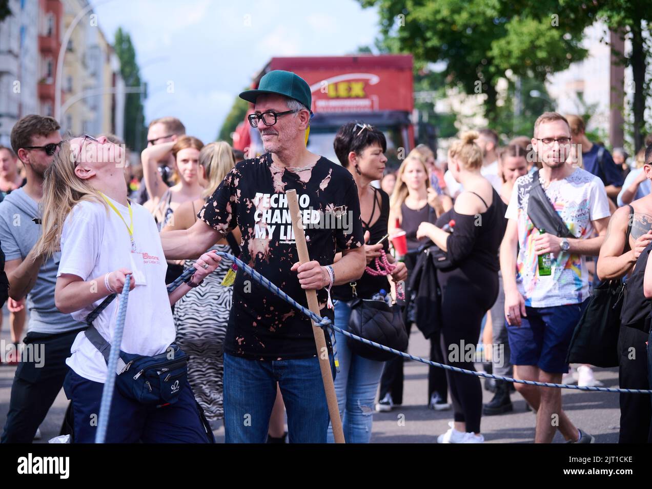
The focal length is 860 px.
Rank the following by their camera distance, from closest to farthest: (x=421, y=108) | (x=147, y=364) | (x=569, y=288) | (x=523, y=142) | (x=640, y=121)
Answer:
(x=147, y=364) < (x=569, y=288) < (x=523, y=142) < (x=640, y=121) < (x=421, y=108)

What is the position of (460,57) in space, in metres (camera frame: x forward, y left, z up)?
(33.57, -5.23, 7.29)

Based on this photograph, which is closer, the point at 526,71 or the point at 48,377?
the point at 48,377

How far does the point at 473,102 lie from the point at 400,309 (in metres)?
71.4

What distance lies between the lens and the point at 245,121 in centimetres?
1658

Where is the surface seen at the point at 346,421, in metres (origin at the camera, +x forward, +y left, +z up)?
(5.02, -0.12, -1.03)

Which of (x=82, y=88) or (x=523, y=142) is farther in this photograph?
(x=82, y=88)

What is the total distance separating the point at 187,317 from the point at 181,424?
157cm

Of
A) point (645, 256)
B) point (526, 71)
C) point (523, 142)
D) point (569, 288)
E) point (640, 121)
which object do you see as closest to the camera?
point (645, 256)

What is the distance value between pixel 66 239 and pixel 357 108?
41.8ft

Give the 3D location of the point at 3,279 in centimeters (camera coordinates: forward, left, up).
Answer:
(431, 162, -18)

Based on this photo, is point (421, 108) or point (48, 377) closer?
point (48, 377)

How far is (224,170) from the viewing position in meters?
5.57

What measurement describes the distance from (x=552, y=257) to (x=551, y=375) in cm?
74

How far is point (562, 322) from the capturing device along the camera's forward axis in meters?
5.34

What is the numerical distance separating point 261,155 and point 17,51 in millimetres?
44320

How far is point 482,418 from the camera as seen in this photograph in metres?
7.13

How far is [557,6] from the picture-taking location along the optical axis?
34.0 feet

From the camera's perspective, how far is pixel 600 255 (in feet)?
15.7

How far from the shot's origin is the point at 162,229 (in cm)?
550

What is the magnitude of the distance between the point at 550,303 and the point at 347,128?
65.4 inches

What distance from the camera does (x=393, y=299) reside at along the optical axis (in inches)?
206

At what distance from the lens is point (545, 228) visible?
538 cm
